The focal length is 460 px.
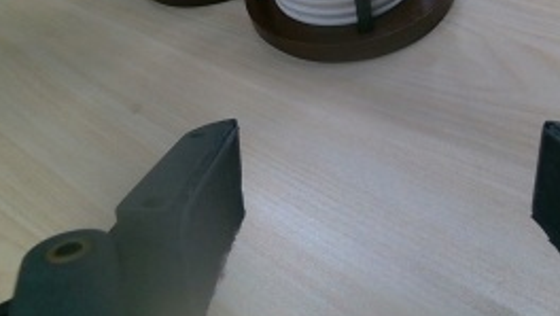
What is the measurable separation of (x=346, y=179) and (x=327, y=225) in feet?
0.064

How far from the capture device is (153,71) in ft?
0.774

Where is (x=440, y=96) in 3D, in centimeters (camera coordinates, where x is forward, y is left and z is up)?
(17.9, -6.5, 2.5)

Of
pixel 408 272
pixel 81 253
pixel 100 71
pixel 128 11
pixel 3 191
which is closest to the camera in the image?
pixel 81 253

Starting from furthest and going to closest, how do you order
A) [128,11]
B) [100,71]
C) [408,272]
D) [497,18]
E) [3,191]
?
[128,11] → [100,71] → [3,191] → [497,18] → [408,272]

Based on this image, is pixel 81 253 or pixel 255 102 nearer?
pixel 81 253

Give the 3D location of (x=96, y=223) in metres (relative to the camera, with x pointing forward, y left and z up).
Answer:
(0.191, 0.069, -0.025)

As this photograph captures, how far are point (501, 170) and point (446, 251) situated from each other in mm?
36

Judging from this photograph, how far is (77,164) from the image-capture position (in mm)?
213

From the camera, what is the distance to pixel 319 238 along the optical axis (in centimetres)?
16.1

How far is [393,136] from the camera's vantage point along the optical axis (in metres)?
0.175

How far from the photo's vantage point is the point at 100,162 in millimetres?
210

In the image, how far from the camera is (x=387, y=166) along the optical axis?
168 millimetres

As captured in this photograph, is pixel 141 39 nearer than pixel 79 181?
No

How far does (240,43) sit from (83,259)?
0.178m

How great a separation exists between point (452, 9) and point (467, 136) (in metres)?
0.075

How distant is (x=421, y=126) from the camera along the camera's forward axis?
0.174 m

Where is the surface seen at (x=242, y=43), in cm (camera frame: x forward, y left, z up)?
(23.0, 1.8, 5.7)

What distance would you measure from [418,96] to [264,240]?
0.273 ft

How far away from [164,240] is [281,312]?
90 mm

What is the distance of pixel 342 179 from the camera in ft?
0.560

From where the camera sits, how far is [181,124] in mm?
210

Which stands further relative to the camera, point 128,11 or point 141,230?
point 128,11
